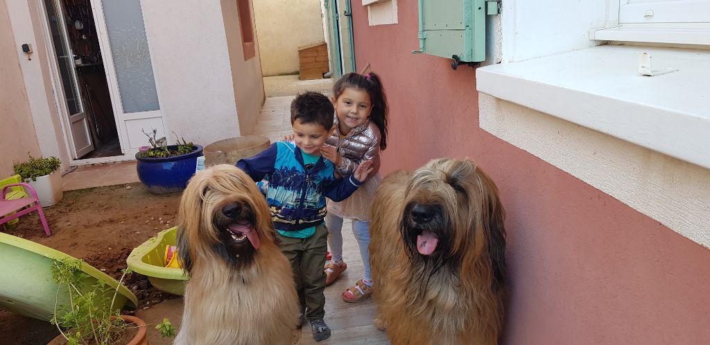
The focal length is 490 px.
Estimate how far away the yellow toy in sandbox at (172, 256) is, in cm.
403.9
